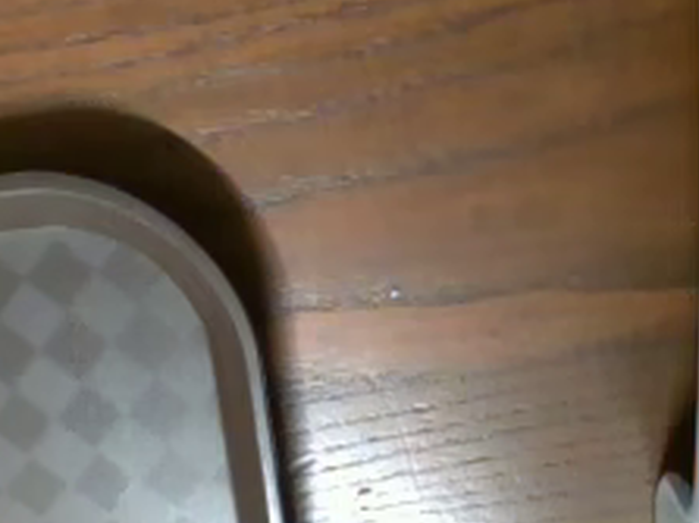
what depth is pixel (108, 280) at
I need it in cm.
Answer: 23.3 cm
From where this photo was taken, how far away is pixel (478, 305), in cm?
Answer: 23.3 cm
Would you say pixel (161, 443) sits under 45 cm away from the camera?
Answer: yes
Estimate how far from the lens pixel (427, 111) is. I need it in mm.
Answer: 224 mm
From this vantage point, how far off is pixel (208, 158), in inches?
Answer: 9.0 in
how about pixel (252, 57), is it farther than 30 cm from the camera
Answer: no
